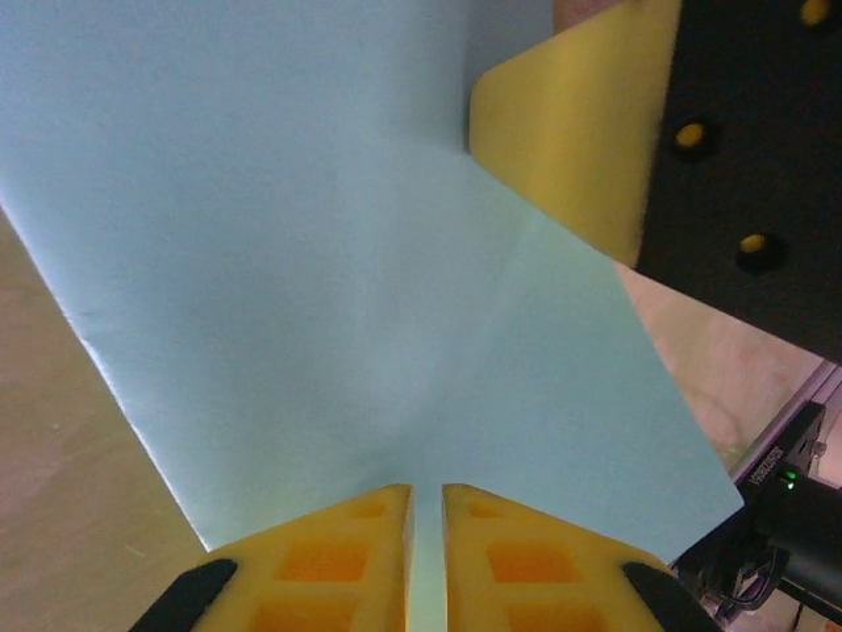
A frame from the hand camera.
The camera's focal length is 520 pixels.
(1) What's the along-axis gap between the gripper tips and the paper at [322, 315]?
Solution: About 8 millimetres.
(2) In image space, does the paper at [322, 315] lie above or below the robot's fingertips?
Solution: In the shot, the paper at [322, 315] is above the robot's fingertips.
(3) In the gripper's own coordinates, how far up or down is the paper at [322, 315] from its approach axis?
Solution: Go 30 millimetres up.
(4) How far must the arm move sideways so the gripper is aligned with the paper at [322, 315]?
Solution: About 18 millimetres to the left, I think.
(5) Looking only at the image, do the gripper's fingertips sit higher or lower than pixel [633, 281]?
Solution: The gripper's fingertips are lower in the image.
